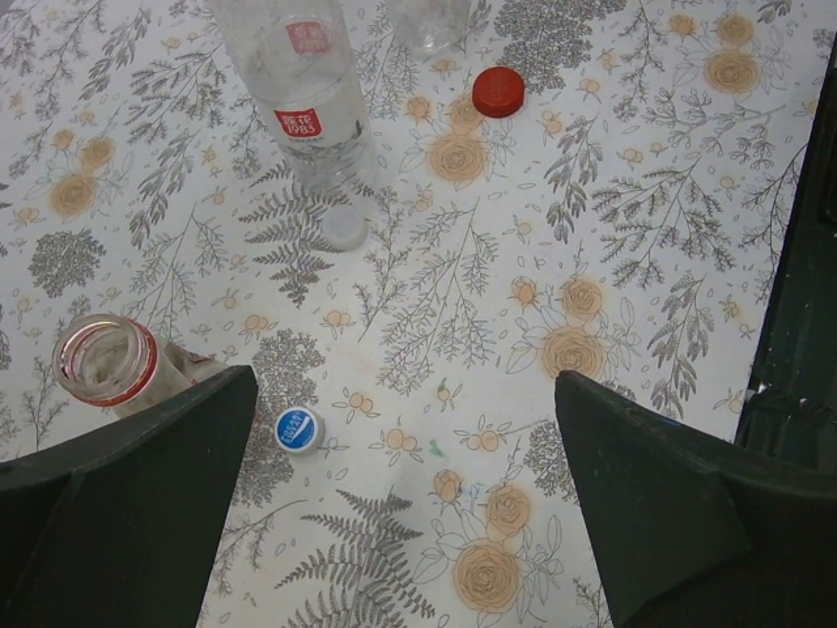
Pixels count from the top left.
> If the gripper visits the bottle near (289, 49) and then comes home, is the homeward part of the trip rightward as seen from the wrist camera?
yes
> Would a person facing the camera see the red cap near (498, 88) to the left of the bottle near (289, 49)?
yes
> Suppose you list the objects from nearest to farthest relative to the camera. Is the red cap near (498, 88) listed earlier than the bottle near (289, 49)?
no
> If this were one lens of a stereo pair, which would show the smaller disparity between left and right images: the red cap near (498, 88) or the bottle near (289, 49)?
the red cap
